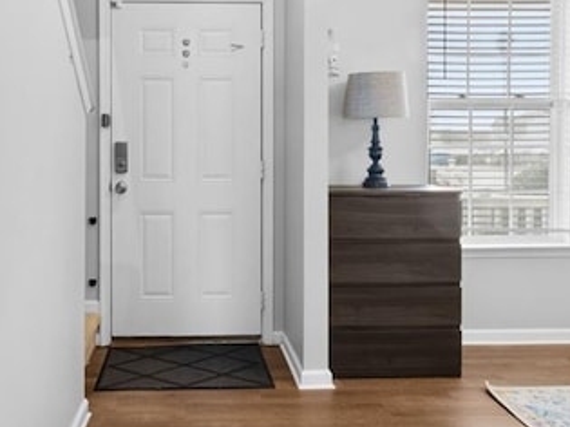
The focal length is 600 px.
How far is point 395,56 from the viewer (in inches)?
147

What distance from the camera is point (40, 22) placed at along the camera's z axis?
1.65 m

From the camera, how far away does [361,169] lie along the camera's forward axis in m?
3.72

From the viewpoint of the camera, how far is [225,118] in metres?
3.64

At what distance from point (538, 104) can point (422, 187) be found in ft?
3.57

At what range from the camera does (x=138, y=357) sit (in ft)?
11.1

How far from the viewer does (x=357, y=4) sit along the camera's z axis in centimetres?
365

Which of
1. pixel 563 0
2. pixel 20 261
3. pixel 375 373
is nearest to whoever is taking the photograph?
pixel 20 261

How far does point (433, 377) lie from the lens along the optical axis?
10.7 ft

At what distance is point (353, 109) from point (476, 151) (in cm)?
94

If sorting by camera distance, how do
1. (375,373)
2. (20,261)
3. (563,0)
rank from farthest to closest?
(563,0)
(375,373)
(20,261)

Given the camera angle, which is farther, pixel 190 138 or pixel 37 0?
pixel 190 138

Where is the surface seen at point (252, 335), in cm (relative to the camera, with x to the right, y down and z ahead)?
(-22, 75, 378)

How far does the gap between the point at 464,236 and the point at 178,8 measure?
2262 millimetres

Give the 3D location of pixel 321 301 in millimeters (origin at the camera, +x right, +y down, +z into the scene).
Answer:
(167, 434, 3080)

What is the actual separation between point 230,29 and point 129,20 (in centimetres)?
62

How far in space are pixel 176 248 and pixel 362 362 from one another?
128 centimetres

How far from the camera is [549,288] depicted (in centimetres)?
397

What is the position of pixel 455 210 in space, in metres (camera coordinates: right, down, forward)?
(0.86, -0.02, 3.26)

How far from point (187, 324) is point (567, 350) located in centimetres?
226

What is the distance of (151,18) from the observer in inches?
138

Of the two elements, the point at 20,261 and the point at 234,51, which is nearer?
the point at 20,261
